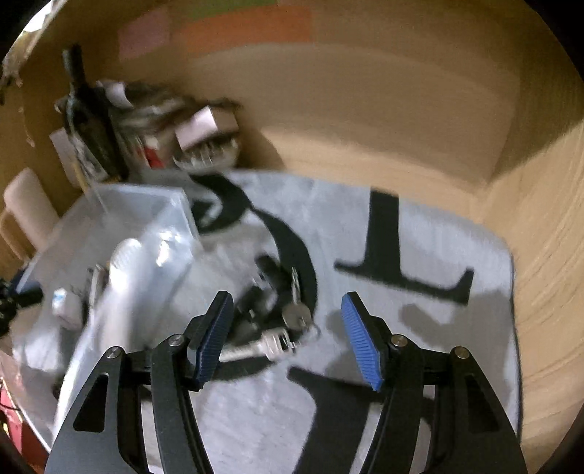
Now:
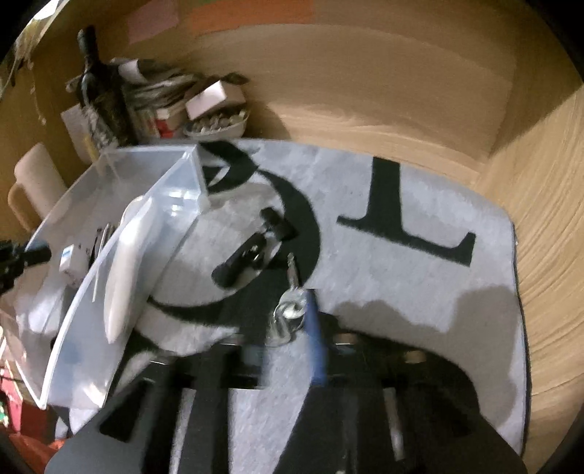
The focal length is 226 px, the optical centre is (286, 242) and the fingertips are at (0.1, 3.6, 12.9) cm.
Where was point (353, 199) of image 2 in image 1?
[351, 240]
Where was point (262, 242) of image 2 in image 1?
[257, 293]
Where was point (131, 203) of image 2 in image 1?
[122, 245]
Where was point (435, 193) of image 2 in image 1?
[435, 228]
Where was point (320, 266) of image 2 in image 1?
[317, 317]
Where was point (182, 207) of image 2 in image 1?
[174, 251]
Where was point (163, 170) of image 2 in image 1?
[153, 212]
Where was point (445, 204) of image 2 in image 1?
[444, 239]
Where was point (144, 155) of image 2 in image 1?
[133, 196]
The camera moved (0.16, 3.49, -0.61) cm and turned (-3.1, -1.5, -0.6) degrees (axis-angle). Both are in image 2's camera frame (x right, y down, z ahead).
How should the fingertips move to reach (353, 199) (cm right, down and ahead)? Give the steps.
In image 1: (351, 240)
Lens distortion: too large to triangulate
Depth: about 24.7 cm
Right of the camera: about 7.7 cm
Down from the camera: about -4.9 cm
From the fingertips = (right, down, depth) - fingertips = (7.7, -4.9, 24.7) - (0.1, 3.6, 12.9) = (7.6, -8.5, 11.8) cm
Between the fingers? no
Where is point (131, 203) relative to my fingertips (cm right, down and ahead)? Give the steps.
In image 1: (122, 245)
Lens distortion: too large to triangulate
Depth: about 19.5 cm
Right of the camera: about -16.2 cm
Down from the camera: about -4.1 cm
From the fingertips = (right, down, depth) - fingertips = (-16.2, -4.1, 19.5) - (0.1, 3.6, 12.9) = (-16.3, -7.7, 6.6) cm
Between the fingers? no
